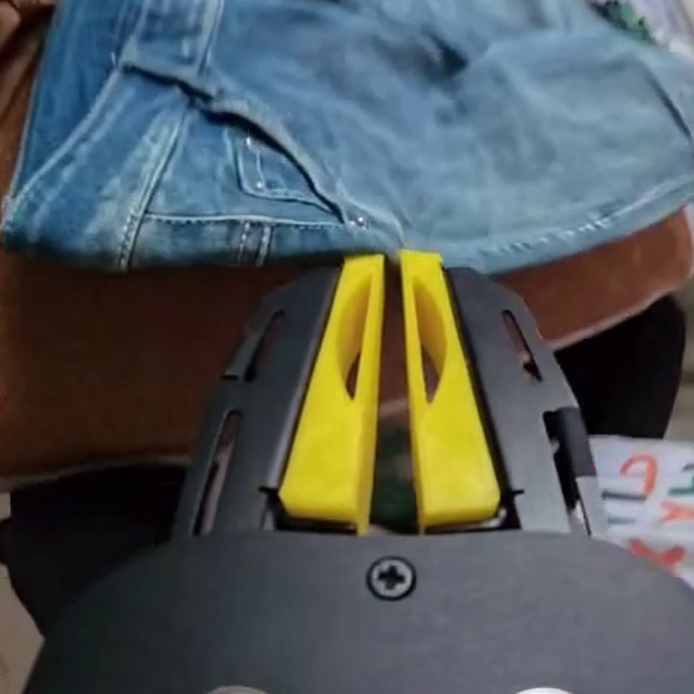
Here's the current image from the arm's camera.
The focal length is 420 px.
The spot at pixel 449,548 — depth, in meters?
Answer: 0.056 meters
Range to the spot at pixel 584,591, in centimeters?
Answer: 4.9 centimeters
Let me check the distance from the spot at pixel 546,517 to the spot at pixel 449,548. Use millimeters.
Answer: 19 millimeters
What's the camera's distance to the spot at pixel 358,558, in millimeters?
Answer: 56 millimeters
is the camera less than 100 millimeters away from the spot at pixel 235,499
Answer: yes
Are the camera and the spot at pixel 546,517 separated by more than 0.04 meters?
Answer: yes
